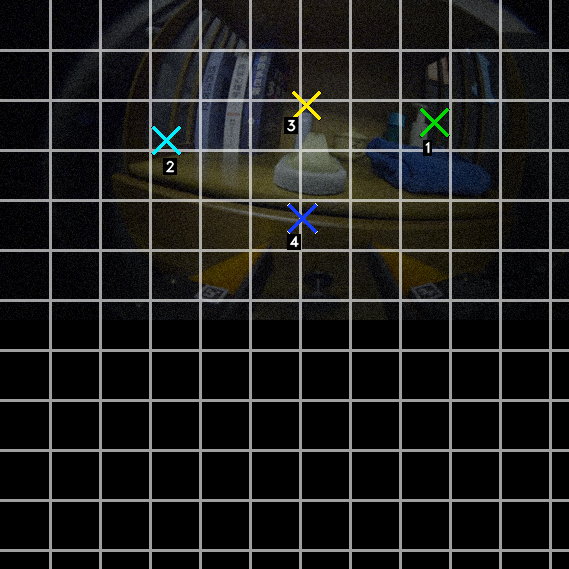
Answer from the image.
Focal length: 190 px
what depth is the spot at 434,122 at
Around 36.4 cm.
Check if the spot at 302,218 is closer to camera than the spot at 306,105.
Yes
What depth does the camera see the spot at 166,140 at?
Around 52.9 cm.
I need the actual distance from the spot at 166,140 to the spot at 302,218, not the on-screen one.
roughly 57.8 cm
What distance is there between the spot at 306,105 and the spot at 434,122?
Around 32.9 cm, point to point.
